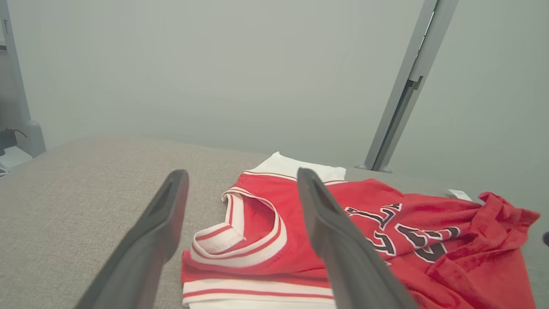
Depth of the surface at x=521, y=14 from the viewer, in centimetres?
64.1 cm
Distance from the surface at x=510, y=34 to the surface at x=205, y=190, in centimetres?
77.5 cm
Distance of the surface at x=135, y=72 from the lens, in centimetres?
65.3 cm
